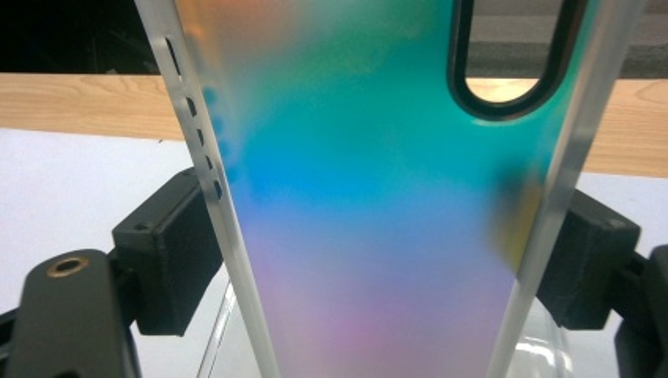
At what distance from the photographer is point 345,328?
0.087m

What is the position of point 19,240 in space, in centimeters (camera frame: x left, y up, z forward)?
(22.6, -3.7, 24.5)

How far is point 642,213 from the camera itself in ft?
0.584

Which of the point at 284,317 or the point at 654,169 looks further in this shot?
the point at 654,169

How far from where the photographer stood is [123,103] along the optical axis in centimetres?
35.3

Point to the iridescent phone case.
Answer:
[378,221]

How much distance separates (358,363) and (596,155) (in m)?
0.225

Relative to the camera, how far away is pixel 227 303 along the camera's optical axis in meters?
0.189

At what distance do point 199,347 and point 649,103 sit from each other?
331 mm

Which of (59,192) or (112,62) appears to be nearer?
(59,192)

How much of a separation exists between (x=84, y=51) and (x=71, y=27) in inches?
3.14

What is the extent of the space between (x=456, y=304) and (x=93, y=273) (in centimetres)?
7.7

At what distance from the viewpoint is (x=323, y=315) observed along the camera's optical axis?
0.085m

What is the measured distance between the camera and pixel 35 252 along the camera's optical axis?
0.236 metres

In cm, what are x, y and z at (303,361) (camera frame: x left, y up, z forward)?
(0.8, -4.8, 9.5)

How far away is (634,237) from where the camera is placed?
2.73 inches

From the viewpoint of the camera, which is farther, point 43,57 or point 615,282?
point 43,57

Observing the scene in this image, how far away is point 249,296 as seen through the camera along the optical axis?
0.084m
